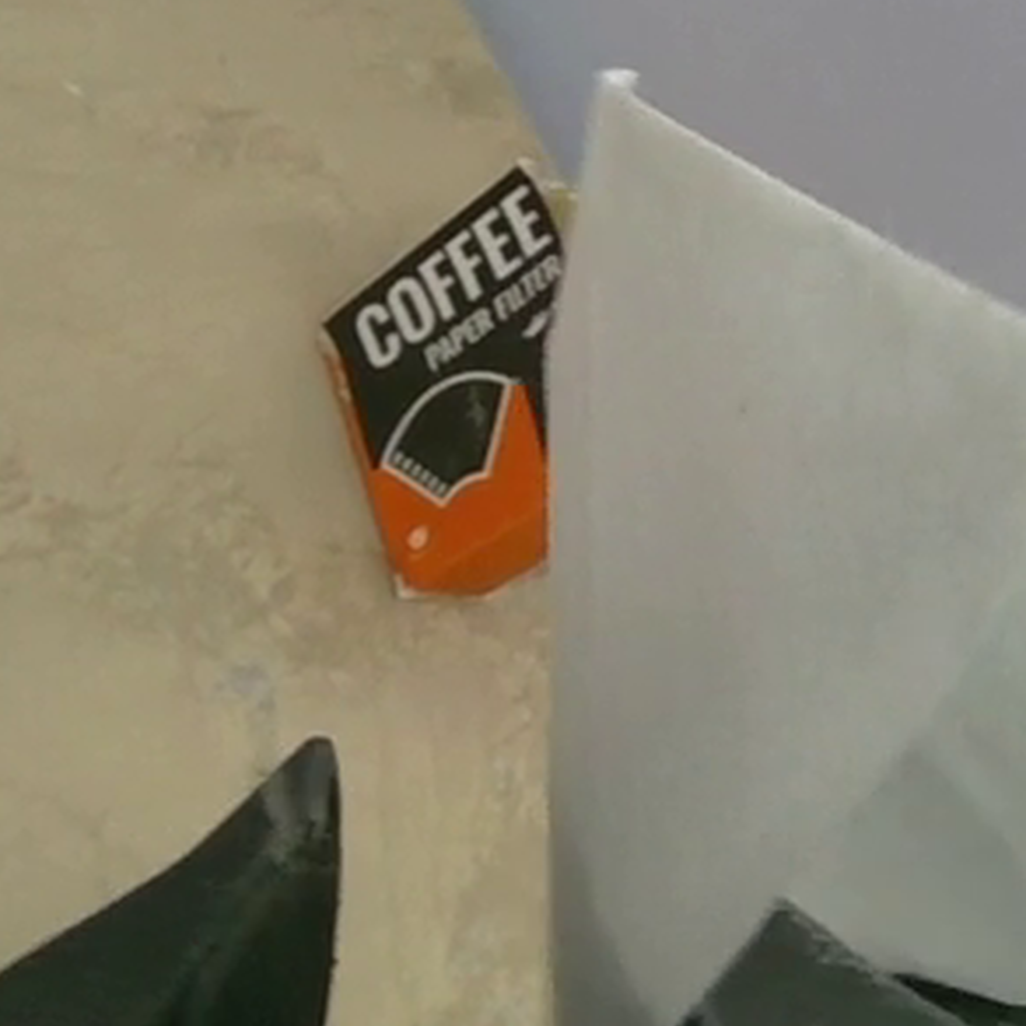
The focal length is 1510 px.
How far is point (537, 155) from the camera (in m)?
0.87
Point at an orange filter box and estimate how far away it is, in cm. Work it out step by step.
Pixel: (439, 330)
Edges: (424, 594), (447, 224)
Apparent size = sqrt((447 - 424)^2 + (594 - 224)^2) = 371 px
Physical size ≈ 15.8 cm
Depth = focal length * physical size / apparent size = 1510 * 15.8 / 371 = 64.3 cm
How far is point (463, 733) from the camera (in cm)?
64.2
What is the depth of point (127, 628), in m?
0.56
